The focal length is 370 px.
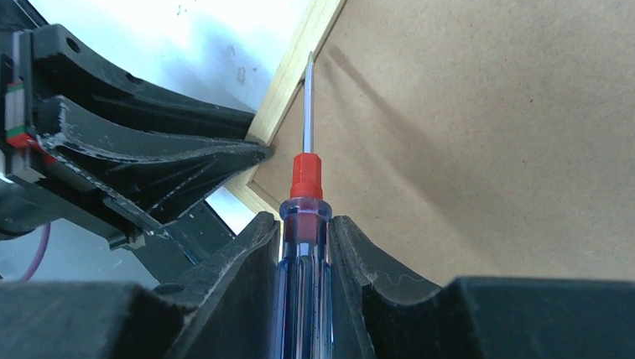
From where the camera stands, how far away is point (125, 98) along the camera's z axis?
0.18 meters

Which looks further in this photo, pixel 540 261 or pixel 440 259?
pixel 440 259

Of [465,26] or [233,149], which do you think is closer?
[465,26]

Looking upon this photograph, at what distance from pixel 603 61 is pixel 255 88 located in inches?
7.08

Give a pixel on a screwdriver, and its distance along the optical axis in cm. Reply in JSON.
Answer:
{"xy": [306, 176], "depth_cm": 14.6}

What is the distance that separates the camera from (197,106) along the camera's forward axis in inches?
8.22

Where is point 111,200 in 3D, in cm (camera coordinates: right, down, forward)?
(-10.2, 1.1, 17.7)

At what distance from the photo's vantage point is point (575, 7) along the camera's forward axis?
0.484 ft

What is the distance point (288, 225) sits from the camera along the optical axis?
13.4cm

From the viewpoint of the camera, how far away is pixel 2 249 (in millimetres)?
558

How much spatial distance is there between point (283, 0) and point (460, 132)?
122mm

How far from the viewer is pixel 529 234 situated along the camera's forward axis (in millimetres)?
187

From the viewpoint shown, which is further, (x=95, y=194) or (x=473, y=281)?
(x=95, y=194)

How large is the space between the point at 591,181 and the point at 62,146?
0.23m

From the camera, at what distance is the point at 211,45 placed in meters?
0.24

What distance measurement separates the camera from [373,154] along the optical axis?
210 mm

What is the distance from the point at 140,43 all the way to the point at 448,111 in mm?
225

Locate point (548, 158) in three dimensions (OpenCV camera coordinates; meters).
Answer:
(0.108, -0.010, 0.171)
